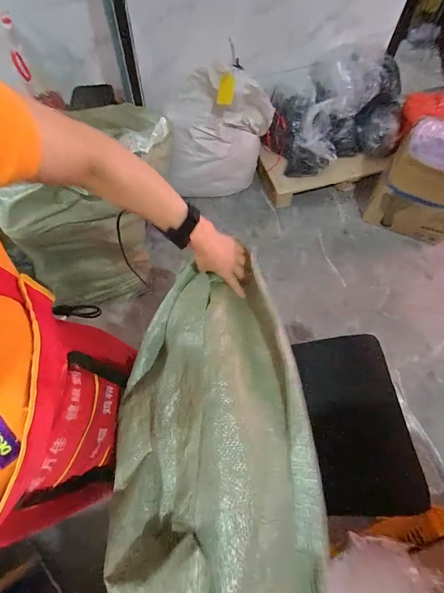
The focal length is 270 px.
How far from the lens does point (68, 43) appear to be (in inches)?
49.88

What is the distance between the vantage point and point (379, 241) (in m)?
1.466

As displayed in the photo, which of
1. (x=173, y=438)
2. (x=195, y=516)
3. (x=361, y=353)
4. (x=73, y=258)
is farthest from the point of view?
(x=73, y=258)

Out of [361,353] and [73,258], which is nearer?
[361,353]

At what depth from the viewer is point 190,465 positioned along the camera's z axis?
1.172 ft

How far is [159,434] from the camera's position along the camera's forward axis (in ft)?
1.271

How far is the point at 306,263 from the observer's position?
1.467m

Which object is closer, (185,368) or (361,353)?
(185,368)

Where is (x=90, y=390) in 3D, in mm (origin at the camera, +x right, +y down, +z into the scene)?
(-198, 141, 411)

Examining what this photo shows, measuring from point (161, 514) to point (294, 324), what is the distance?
1.008 meters

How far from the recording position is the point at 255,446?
37.5 cm

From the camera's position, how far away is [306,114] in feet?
4.579

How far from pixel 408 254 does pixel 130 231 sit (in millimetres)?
1360

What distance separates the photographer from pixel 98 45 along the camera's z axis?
3.782ft

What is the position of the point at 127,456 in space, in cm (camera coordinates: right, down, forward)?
(-14.3, 24.3, 41.6)

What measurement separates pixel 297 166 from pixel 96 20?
1.064 metres

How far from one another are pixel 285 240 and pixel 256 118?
23.91 inches

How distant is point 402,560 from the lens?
40.4 centimetres

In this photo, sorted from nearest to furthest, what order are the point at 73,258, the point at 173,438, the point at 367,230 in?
the point at 173,438
the point at 73,258
the point at 367,230

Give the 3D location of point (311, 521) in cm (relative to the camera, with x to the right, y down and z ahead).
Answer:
(11.9, 29.7, 36.2)

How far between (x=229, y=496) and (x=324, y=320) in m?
1.159

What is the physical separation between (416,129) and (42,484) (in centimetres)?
171.2

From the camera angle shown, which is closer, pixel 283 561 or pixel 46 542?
pixel 283 561
